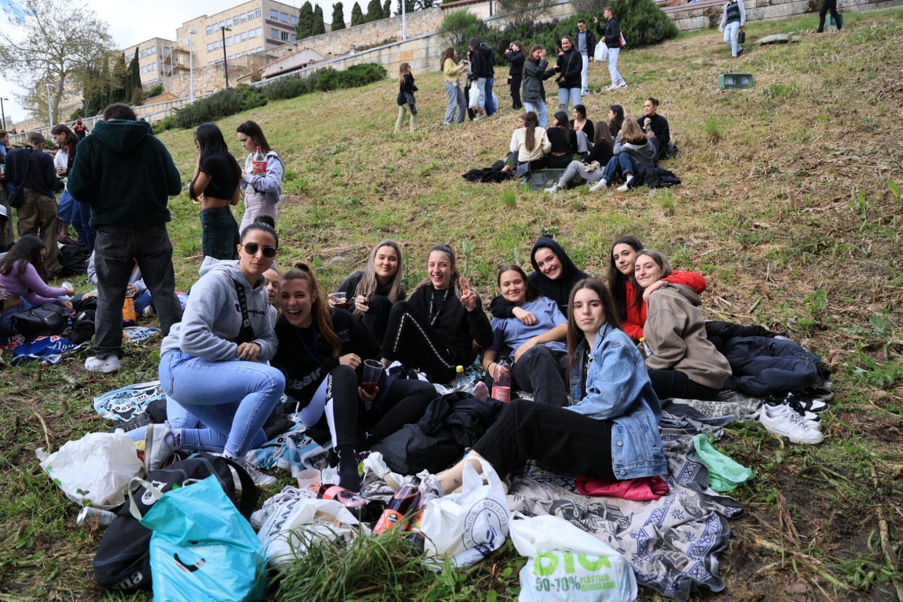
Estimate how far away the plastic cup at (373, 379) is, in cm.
383.0
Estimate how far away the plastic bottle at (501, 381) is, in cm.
433.2
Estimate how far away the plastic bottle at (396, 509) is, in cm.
289.6
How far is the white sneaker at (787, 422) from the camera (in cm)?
363.9
